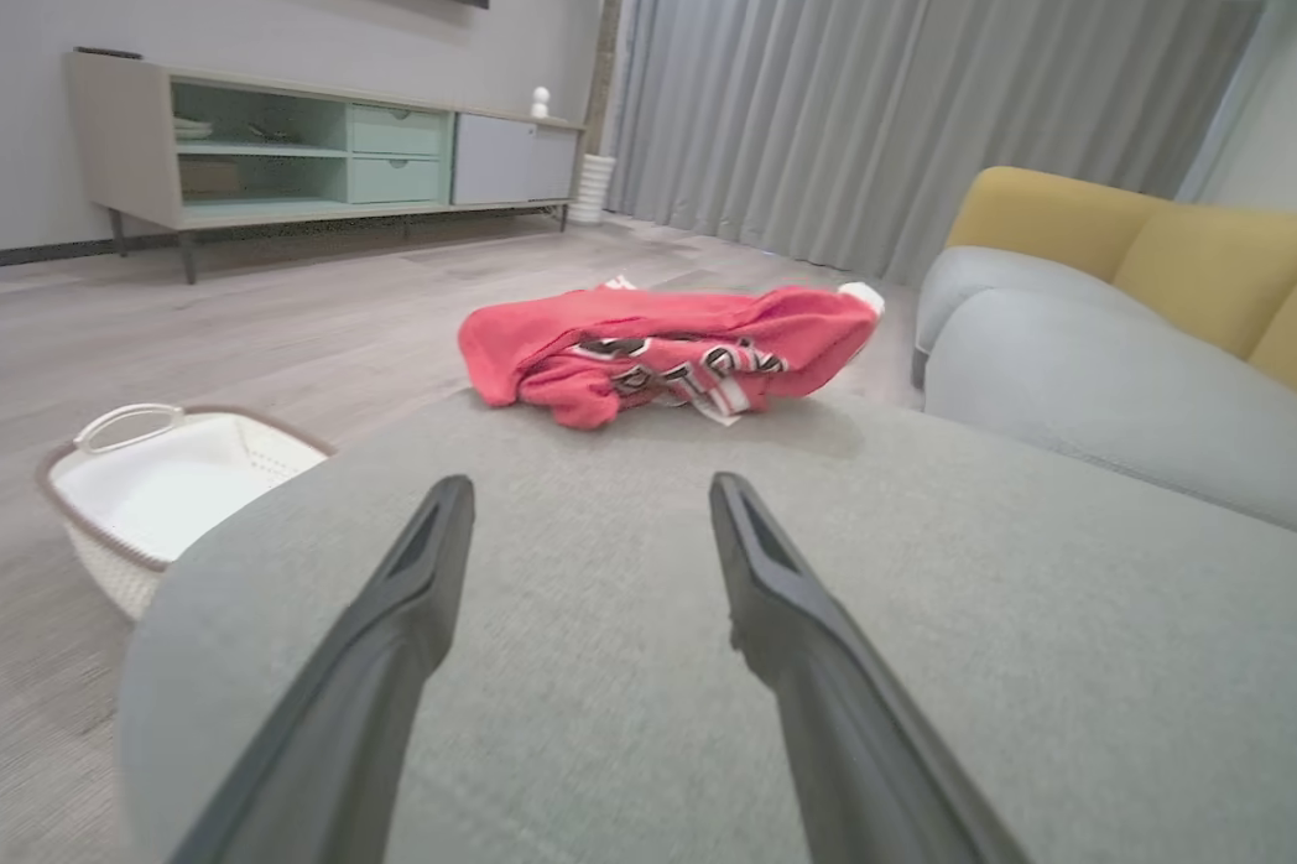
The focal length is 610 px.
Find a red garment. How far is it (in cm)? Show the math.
Position in the image: (590, 352)
Endpoints: (470, 370), (874, 330)
Apparent size = sqrt((874 - 470)^2 + (370 - 330)^2) = 406 px
True size: about 27.3 cm
Depth = focal length * true size / apparent size = 610 * 27.3 / 406 = 41.0 cm
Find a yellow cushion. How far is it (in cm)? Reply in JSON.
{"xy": [1217, 261], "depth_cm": 155.3}
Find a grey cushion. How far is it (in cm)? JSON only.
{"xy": [1079, 379], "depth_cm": 75.9}
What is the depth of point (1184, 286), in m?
1.682
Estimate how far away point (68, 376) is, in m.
1.032
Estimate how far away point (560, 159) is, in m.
2.817
